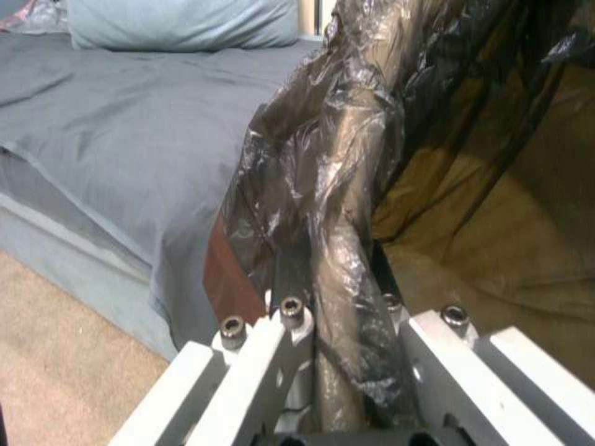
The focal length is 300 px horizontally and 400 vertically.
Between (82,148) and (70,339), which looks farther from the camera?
(70,339)

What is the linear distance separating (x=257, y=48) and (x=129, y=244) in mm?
645

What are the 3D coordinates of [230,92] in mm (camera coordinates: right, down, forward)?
(-126, -204, 607)

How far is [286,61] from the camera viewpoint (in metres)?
0.778

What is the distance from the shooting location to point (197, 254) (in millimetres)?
367

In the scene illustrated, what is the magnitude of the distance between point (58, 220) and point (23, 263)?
16.55 inches

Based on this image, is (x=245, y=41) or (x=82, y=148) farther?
(x=245, y=41)

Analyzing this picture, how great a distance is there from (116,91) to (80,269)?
269mm

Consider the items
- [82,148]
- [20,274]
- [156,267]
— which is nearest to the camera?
[156,267]

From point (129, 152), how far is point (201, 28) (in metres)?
0.506

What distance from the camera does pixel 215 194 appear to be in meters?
0.391

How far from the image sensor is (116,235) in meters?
0.378

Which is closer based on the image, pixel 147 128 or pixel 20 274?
pixel 147 128

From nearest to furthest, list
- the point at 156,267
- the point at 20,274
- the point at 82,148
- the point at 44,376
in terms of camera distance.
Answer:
1. the point at 156,267
2. the point at 82,148
3. the point at 44,376
4. the point at 20,274

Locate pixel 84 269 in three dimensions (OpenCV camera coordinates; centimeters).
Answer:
(-36.9, 5.3, 53.7)

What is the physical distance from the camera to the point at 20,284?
0.708 metres

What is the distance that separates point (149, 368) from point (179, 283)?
0.935 feet

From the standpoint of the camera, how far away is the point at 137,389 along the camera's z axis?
53.8 cm

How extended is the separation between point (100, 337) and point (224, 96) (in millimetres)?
437

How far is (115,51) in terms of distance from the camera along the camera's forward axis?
34.00 inches

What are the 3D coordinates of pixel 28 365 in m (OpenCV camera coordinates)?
(-0.495, 0.191, 0.570)

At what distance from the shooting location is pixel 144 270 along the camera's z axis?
39.8 centimetres

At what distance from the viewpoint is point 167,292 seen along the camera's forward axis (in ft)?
1.160
